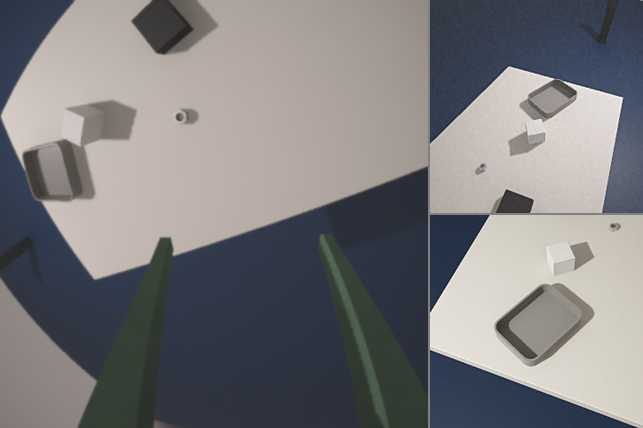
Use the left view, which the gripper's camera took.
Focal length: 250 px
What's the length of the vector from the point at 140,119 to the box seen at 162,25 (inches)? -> about 5.7 in
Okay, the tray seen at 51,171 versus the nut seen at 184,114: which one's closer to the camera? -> the nut
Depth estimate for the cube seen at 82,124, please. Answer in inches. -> about 13.0 in
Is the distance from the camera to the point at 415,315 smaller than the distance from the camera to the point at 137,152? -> no
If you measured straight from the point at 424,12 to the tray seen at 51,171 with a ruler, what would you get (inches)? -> about 27.9 in
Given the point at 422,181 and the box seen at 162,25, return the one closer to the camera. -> the box seen at 162,25
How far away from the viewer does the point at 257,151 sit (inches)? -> about 12.8 in
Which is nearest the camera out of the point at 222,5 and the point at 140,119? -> the point at 222,5
